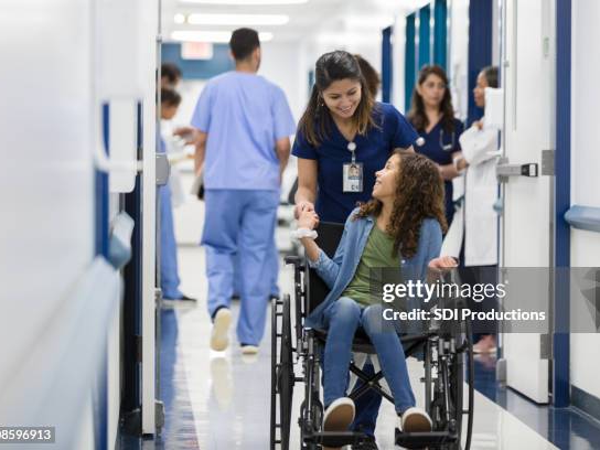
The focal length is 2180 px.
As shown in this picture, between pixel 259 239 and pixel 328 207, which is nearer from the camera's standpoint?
pixel 328 207

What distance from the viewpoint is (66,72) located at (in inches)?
143

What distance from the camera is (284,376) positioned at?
5963 millimetres

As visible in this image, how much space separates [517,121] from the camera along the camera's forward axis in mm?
9262

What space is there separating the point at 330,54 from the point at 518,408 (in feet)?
8.20

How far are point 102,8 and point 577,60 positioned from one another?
4.75 meters

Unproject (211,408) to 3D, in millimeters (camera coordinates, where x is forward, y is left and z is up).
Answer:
(8655, 352, -727)

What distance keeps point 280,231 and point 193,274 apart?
15.8 ft

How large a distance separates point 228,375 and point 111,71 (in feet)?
22.9

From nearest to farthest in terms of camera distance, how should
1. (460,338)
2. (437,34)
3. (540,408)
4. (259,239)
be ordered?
(460,338)
(540,408)
(259,239)
(437,34)

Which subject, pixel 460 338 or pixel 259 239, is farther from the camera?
pixel 259 239

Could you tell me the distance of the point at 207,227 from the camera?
11.2 m

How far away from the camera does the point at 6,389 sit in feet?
7.47

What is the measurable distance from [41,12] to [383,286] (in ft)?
10.7

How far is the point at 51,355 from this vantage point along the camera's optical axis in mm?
2631

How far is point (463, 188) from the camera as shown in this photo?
1142 centimetres

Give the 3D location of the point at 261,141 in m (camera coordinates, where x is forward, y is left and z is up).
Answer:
(11.19, 0.19, 0.43)

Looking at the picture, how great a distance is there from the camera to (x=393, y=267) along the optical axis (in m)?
6.20

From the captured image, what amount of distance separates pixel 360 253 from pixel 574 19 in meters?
2.69

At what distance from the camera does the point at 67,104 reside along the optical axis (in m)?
3.69

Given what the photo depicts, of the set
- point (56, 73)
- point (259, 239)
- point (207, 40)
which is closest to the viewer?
point (56, 73)

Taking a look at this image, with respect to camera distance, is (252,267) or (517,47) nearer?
(517,47)

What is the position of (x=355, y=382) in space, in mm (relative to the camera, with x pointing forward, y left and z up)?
(6778, -173, -488)
